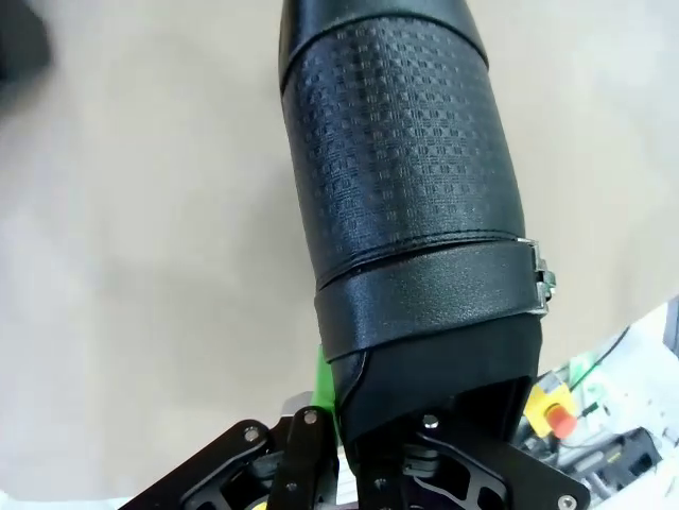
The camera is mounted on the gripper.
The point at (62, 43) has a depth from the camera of 18.7 cm.
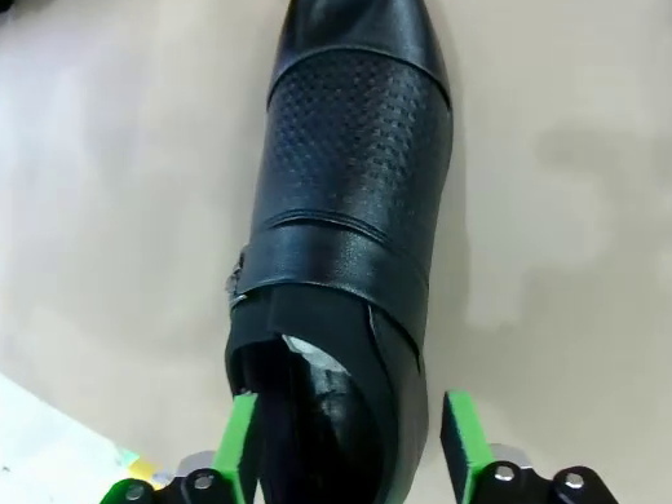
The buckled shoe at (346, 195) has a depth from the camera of 15.9 cm.
